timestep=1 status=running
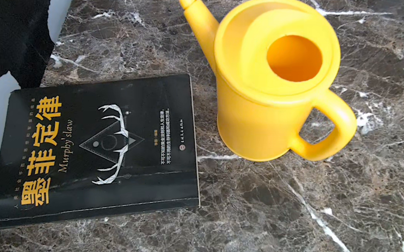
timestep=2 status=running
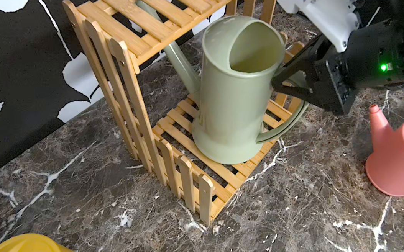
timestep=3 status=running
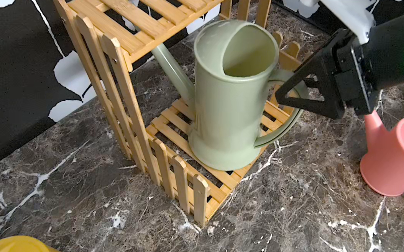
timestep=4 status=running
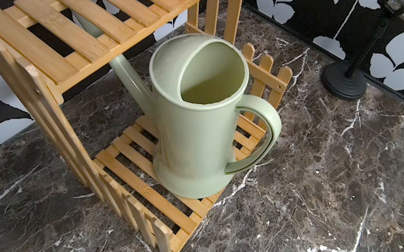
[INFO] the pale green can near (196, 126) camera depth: 29.3 cm
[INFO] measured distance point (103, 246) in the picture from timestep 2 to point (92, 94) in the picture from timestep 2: 30.8 cm
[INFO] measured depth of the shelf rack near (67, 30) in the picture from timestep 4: 24.0 cm
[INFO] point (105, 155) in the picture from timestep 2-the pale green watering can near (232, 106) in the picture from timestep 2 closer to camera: The pale green watering can near (232, 106) in the picture from timestep 2
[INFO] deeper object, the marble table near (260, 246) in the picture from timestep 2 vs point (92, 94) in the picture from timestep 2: Point (92, 94) in the picture from timestep 2
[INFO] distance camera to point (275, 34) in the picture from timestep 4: 72.6 cm
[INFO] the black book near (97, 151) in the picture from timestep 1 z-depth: 28.4 cm
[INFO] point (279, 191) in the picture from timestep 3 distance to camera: 47.0 cm
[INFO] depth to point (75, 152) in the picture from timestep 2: 52.8 cm
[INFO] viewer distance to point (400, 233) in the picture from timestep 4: 42.5 cm
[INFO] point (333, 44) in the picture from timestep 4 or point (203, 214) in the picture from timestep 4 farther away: Point (333, 44) in the picture from timestep 4
